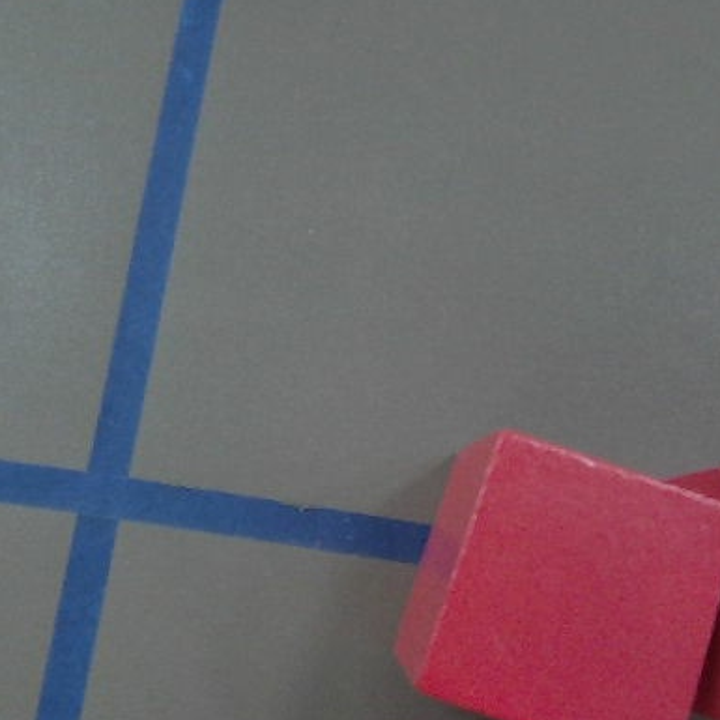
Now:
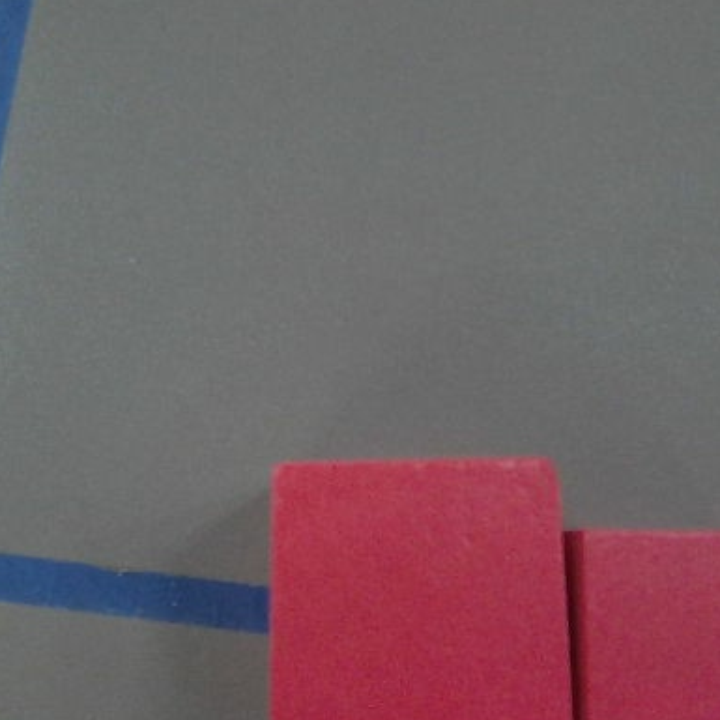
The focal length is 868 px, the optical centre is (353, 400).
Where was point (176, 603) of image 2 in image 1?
[352, 537]
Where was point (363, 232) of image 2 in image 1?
[518, 210]
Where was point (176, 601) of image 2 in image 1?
[352, 535]
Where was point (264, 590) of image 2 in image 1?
[428, 528]
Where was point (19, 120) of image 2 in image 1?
[211, 104]
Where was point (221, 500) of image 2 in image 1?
[391, 447]
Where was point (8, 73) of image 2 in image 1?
[201, 63]
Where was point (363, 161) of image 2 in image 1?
[518, 146]
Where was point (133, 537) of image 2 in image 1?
[314, 478]
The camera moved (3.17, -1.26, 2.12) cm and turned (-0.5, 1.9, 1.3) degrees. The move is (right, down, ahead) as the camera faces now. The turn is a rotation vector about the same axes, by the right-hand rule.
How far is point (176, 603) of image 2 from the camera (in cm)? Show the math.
Match in image 1: (352, 537)
Lens distortion: small
Corrected for the turn = (352, 537) rotated by (0.5, -1.9, -1.3) degrees = (326, 530)
Disparity in x = 326 - 176 = 150 px
Pixels from centre = 326 - 353 = -27 px
Depth = (focal length * move right - pixels from centre * move ahead) / disparity = (868 * 3.17 - (-27) * 2.12) / 150 = (2751.56 - (-57.24)) / 150 = 2808.8 / 150 = 18.7 cm
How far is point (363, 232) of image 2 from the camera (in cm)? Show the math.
Match in image 1: (518, 210)
Lens distortion: small
Corrected for the turn = (518, 210) rotated by (0.5, -1.9, -1.3) degrees = (484, 200)
Disparity in x = 484 - 363 = 121 px
Pixels from centre = 484 - 353 = 131 px
Depth = (focal length * move right - pixels from centre * move ahead) / disparity = (868 * 3.17 - 131 * 2.12) / 121 = (2751.56 - 277.72) / 121 = 2473.84 / 121 = 20.4 cm
